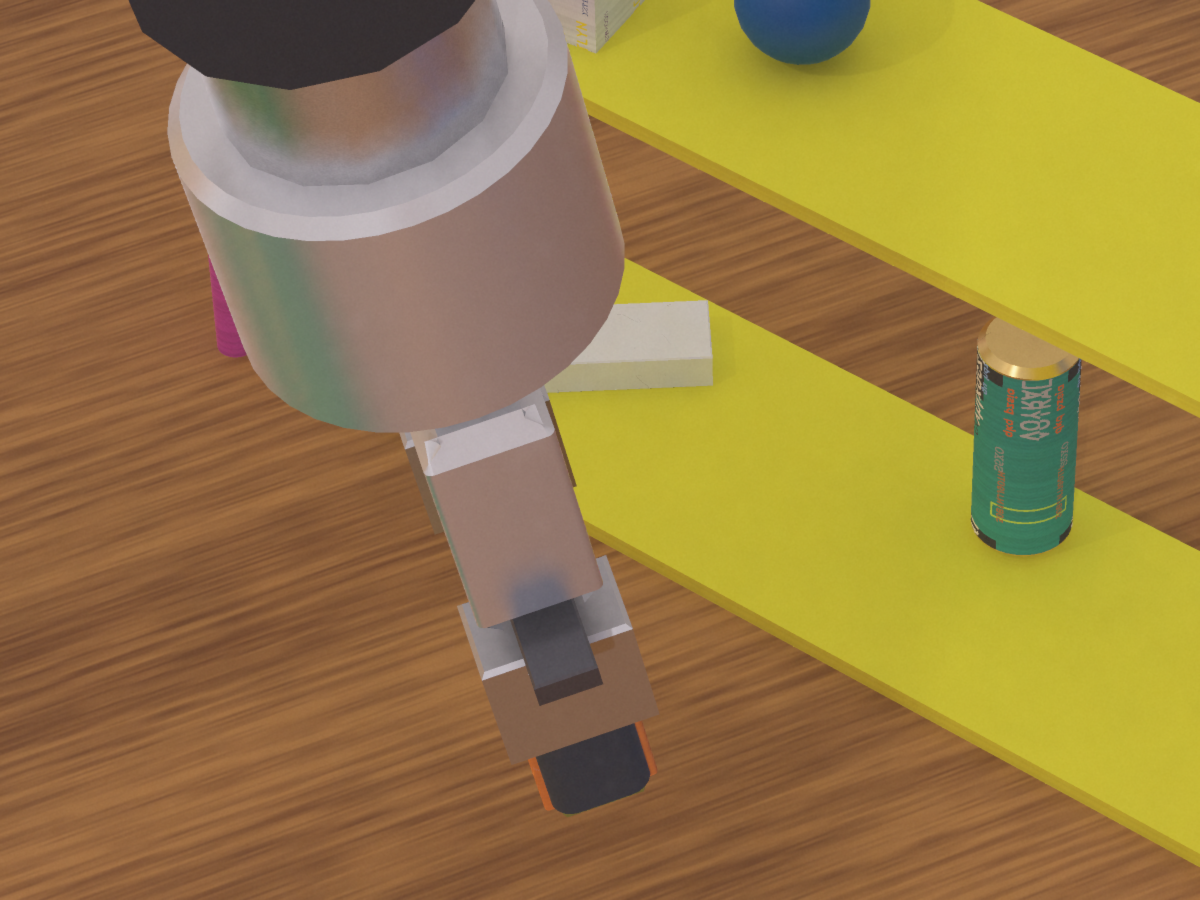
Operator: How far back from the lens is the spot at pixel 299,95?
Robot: Roughly 0.90 m.
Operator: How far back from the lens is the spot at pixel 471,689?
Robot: Roughly 2.66 m.
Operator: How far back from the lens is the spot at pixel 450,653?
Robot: Roughly 2.68 m.
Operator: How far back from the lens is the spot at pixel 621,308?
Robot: Roughly 2.82 m.
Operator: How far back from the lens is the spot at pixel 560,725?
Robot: Roughly 1.01 m.
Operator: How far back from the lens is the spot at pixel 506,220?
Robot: Roughly 0.92 m.
